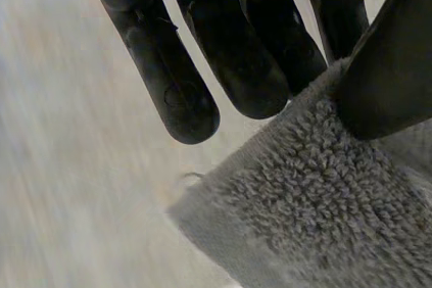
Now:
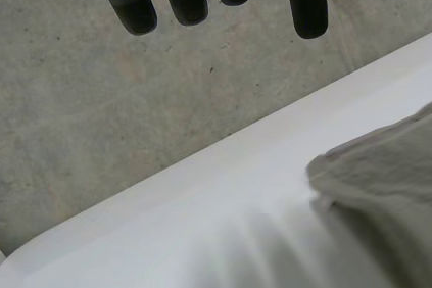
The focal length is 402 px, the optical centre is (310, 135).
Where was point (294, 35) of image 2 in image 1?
hidden
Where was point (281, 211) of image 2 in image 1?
out of view
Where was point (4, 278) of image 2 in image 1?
out of view
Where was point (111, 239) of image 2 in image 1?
out of view
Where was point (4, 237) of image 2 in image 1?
out of view
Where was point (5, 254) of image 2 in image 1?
out of view
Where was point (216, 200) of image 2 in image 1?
out of view
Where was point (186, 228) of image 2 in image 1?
out of view
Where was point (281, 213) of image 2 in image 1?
out of view
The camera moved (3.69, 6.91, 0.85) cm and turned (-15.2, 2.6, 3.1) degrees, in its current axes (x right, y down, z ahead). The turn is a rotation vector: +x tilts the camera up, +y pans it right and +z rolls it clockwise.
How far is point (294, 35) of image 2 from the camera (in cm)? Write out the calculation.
Same point in image 1: hidden, so can't triangulate
Estimated depth ≈ 62.5 cm
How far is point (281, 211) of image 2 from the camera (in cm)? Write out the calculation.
Same point in image 1: out of view, so can't triangulate
Estimated depth ≈ 37.0 cm
